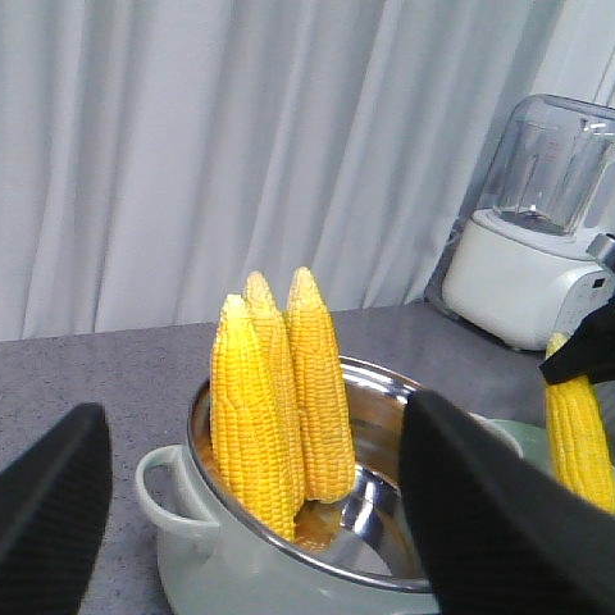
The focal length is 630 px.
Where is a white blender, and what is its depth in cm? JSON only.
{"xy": [545, 245], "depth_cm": 90.1}
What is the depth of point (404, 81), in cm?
84.0
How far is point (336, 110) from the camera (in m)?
0.81
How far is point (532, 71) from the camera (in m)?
1.00
